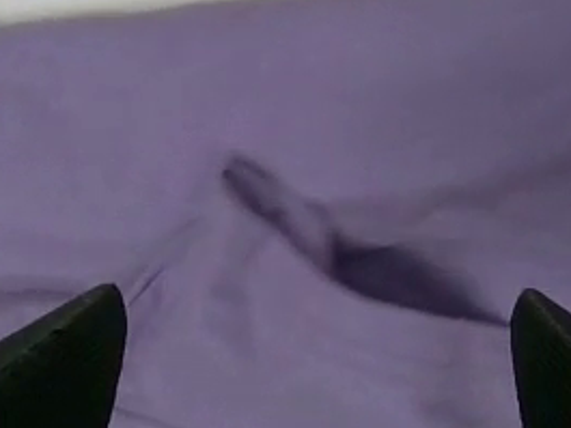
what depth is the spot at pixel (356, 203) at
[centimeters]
approx. 24.6 cm
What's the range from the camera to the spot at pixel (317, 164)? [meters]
approx. 0.244 m
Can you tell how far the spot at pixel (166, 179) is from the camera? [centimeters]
approx. 25.7 cm
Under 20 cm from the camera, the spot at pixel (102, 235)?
no
